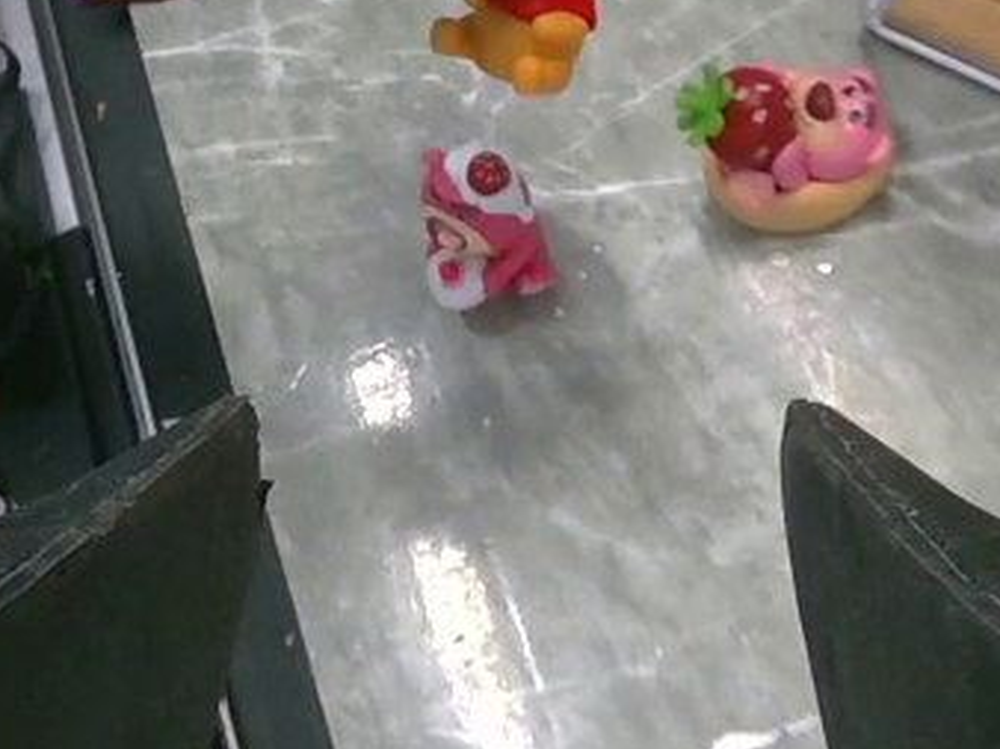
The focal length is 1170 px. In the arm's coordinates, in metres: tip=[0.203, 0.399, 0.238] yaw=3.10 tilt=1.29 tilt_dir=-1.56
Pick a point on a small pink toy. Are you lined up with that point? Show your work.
Small pink toy: at (486, 253)
Where the gripper would land if lowered vertically: (703, 636)
Gap right in the image ≈ -0.061 m
Gap up in the image ≈ 0.117 m
Image right, in the arm's axes = (cos(yaw), sin(yaw)) = (cos(3.10), sin(3.10)) = (-0.999, 0.042)
Image up, in the arm's axes = (-sin(yaw), cos(yaw)) = (-0.042, -0.999)
Move = gap right × image right + gap up × image up = -0.061 × (-0.999, 0.042) + 0.117 × (-0.042, -0.999) = (0.056, -0.119) m
Target = tip + move = (0.203, 0.399) + (0.056, -0.119) = (0.259, 0.280) m
Length of the move = √(0.056² + (-0.119)²) = 0.132 m
Lined up (within 0.02 m)? 0.132 ≥ 0.02, so no
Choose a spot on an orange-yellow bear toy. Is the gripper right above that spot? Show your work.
Orange-yellow bear toy: at (525, 25)
Where the gripper would land if lowered vertically: (703, 636)
Gap right in the image ≈ -0.013 m
Gap up in the image ≈ 0.101 m
Image right, in the arm's axes = (cos(yaw), sin(yaw)) = (cos(3.10), sin(3.10)) = (-0.999, 0.042)
Image up, in the arm's axes = (-sin(yaw), cos(yaw)) = (-0.042, -0.999)
Move = gap right × image right + gap up × image up = -0.013 × (-0.999, 0.042) + 0.101 × (-0.042, -0.999) = (0.009, -0.101) m
Target = tip + move = (0.203, 0.399) + (0.009, -0.101) = (0.212, 0.298) m
Length of the move = √(0.009² + (-0.101)²) = 0.101 m
Lined up (within 0.02 m)? 0.101 ≥ 0.02, so no
